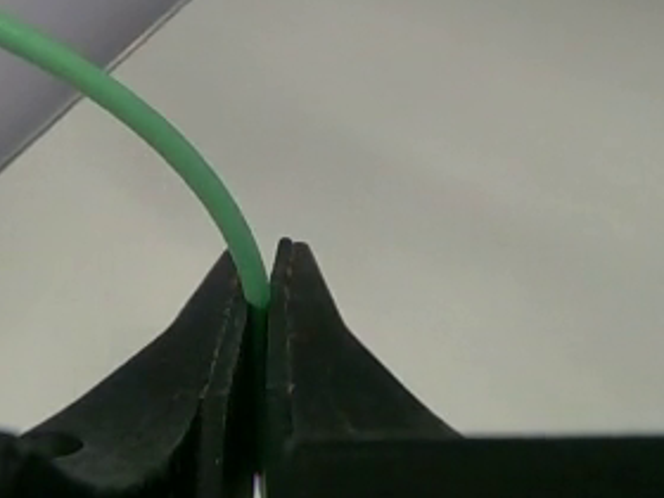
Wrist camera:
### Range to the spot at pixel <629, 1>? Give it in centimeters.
55.7

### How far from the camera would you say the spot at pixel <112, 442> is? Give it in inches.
3.0

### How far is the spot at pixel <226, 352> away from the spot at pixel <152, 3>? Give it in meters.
0.769

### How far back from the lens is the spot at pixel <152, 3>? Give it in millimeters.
819

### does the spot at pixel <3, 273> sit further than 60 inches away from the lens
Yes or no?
no

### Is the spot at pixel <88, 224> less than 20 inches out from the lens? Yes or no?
no

